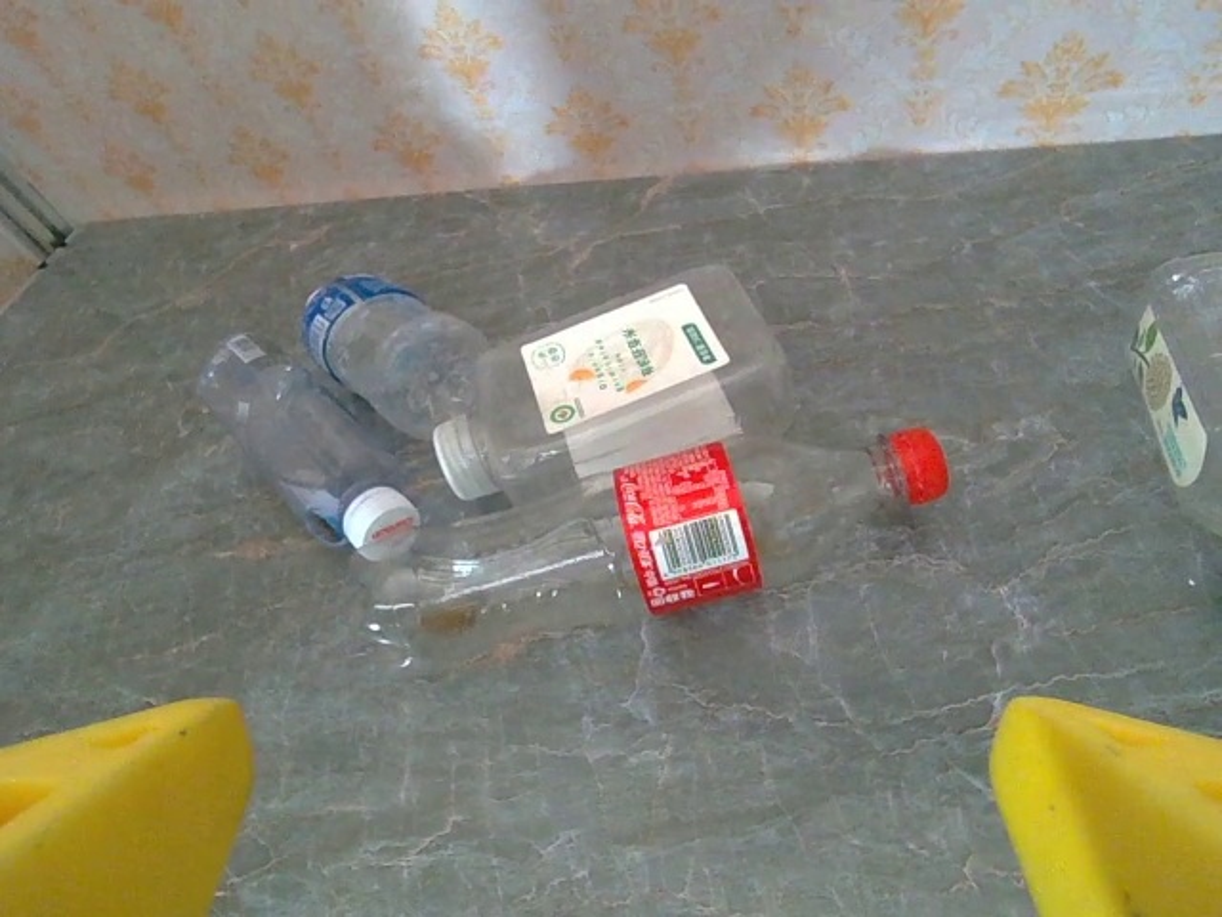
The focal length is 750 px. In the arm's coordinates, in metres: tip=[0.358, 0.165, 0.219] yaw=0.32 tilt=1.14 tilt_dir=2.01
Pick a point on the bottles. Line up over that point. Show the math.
Bottles: pixel (631, 440)
Where the gripper would land: below the image
Gap right in the image ~ -0.034 m
Gap up in the image ~ 0.176 m
Image right, in the arm's axes = (cos(yaw), sin(yaw)) = (cos(0.32), sin(0.32)) = (0.949, 0.315)
Image up, in the arm's axes = (-sin(yaw), cos(yaw)) = (-0.315, 0.949)
Move = gap right * image right + gap up * image up = -0.034 * (0.949, 0.315) + 0.176 * (-0.315, 0.949) = (-0.088, 0.156) m
Target = tip + move = (0.358, 0.165) + (-0.088, 0.156) = (0.270, 0.321) m
Length of the move = sqrt((-0.088)**2 + 0.156**2) = 0.179 m
Already lined up (within 0.02 m)? 0.179 >= 0.02, so no
